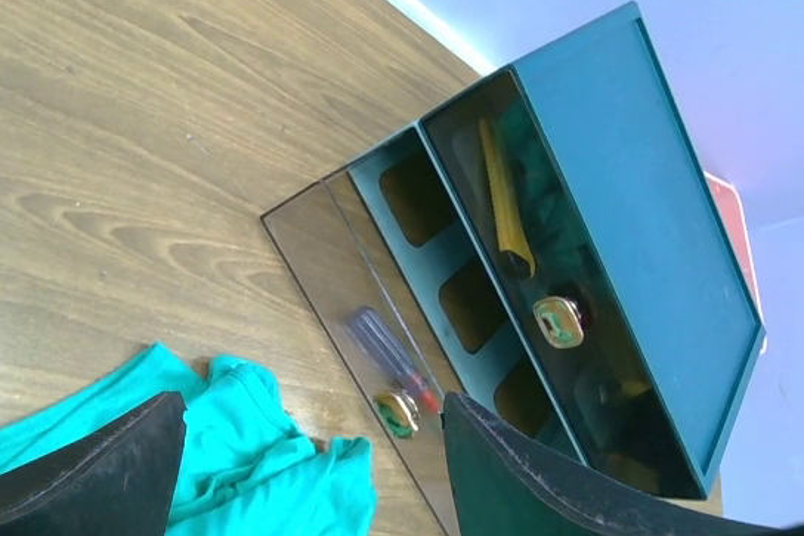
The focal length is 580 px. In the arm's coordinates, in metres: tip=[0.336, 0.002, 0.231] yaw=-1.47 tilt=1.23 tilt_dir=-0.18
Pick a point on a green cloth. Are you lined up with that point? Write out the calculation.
Green cloth: at (269, 513)
Where the gripper would land if lowered vertically: (84, 445)
Error right in the image ≈ 0.084 m
Error up in the image ≈ -0.035 m
Image right, in the arm's axes = (cos(yaw), sin(yaw)) = (cos(-1.47), sin(-1.47)) = (0.101, -0.995)
Image up, in the arm's axes = (-sin(yaw), cos(yaw)) = (0.995, 0.101)
Move = error right × image right + error up × image up = 0.084 × (0.101, -0.995) + (-0.035) × (0.995, 0.101) = (-0.026, -0.087) m
Target = tip + move = (0.336, 0.002) + (-0.026, -0.087) = (0.310, -0.085) m
Length of the move = √((-0.026)² + (-0.087)²) = 0.091 m
Lined up (within 0.02 m)? 0.091 ≥ 0.02, so no
